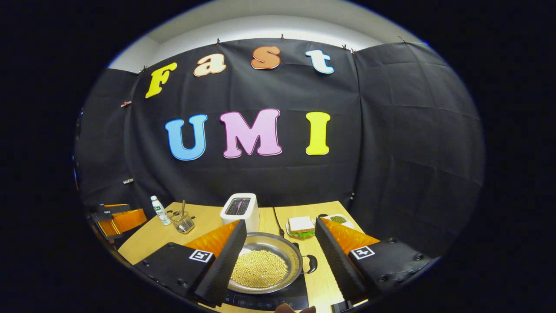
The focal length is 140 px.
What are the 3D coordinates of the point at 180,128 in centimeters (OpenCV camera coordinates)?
(-66.5, -24.7, 76.3)

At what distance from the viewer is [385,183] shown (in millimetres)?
730

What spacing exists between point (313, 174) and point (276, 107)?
1.794 ft

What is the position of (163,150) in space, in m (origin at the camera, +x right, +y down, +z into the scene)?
(-0.810, -0.078, 0.743)

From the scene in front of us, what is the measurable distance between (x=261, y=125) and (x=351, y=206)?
97.8 centimetres

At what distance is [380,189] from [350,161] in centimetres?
32.4

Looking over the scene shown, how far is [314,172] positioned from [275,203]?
355 mm

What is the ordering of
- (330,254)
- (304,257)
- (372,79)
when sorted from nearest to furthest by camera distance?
(330,254)
(304,257)
(372,79)

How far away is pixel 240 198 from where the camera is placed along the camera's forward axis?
0.604 metres

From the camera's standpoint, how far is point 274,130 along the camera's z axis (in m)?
0.840

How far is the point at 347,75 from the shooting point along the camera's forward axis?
79.5cm

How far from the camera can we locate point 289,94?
2.654ft

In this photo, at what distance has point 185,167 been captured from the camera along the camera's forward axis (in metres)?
0.820

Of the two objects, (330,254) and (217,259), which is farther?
(330,254)

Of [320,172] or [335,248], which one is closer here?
[335,248]

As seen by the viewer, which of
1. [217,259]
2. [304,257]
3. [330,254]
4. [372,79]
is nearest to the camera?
[217,259]

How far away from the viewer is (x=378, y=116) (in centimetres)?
73.2

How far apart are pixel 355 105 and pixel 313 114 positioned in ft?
1.185

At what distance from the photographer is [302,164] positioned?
89.0 centimetres

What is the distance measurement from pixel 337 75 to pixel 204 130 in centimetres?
104.3

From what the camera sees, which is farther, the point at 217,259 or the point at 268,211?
the point at 268,211

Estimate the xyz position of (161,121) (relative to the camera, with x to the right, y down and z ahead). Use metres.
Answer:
(-0.827, -0.309, 0.695)

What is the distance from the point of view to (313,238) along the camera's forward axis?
1.572 feet
